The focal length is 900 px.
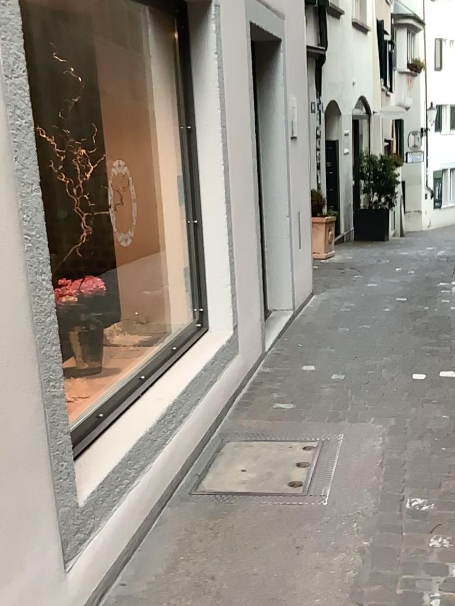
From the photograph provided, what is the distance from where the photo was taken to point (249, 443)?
4.25m

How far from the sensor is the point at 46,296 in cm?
257

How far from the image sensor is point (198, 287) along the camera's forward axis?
16.3 ft

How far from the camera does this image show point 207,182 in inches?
194

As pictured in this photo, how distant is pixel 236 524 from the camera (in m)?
3.38

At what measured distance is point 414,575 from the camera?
9.57 ft

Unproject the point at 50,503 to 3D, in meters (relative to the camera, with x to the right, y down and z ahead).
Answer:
(-0.50, 0.57, 2.56)

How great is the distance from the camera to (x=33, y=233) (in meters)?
2.50

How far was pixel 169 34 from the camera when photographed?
4.70 m

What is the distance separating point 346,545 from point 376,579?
27 centimetres

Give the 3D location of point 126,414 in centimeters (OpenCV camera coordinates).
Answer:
(-39, 44, 351)

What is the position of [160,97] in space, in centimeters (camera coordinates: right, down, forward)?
(-33, -102, 464)

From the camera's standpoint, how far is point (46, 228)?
3184 millimetres
